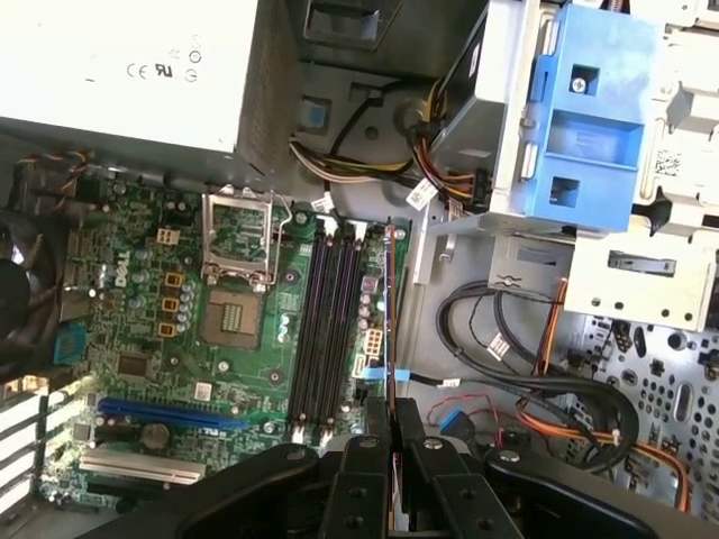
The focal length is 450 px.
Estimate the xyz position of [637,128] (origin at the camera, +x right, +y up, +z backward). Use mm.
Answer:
(109, 57, -173)

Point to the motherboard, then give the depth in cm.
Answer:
(136,338), 32.7 cm

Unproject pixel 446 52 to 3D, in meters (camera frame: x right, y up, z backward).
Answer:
(0.052, 0.133, -0.264)

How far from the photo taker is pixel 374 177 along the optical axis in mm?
324

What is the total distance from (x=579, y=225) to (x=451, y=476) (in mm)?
120

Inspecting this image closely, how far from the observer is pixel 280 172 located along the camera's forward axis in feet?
0.939

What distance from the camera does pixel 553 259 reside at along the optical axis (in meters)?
0.285

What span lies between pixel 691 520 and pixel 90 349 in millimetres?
359

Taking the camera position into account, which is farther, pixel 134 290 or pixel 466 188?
pixel 134 290

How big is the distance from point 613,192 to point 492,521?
5.57 inches

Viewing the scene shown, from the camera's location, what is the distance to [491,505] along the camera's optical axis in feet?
0.274

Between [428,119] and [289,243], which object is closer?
[428,119]

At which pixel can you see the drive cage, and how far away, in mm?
(629, 282), 183 mm

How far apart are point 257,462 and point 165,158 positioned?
182 millimetres

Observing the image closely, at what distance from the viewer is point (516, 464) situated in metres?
0.103

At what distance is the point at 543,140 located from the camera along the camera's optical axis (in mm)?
170

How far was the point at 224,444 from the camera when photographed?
333mm

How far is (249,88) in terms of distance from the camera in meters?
0.186

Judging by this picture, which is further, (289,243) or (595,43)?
(289,243)
